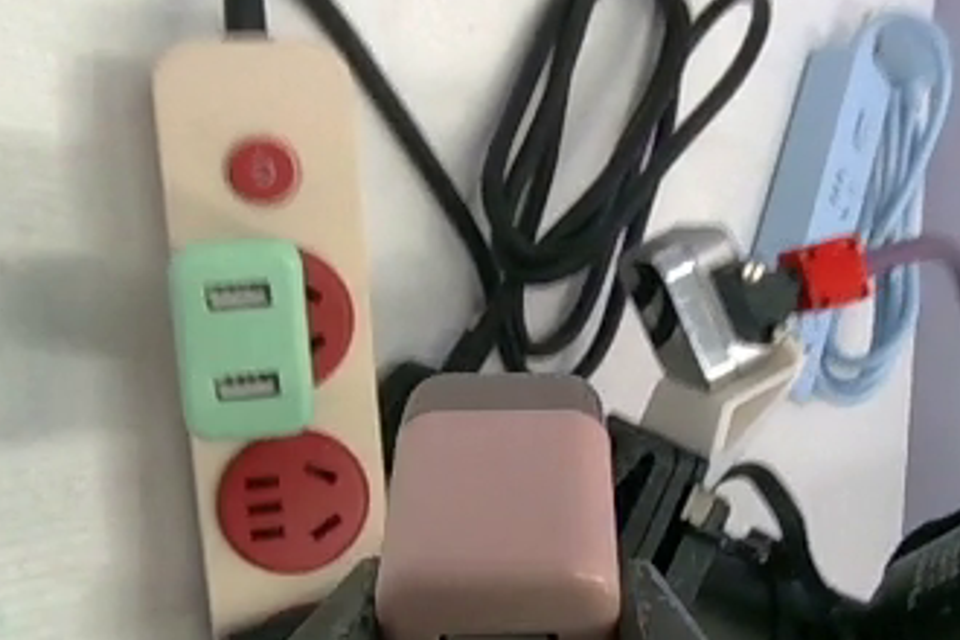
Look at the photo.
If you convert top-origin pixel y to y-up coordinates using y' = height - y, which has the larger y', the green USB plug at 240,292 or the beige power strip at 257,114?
the beige power strip
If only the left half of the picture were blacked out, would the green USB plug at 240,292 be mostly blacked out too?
yes
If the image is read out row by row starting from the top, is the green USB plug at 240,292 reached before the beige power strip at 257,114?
no
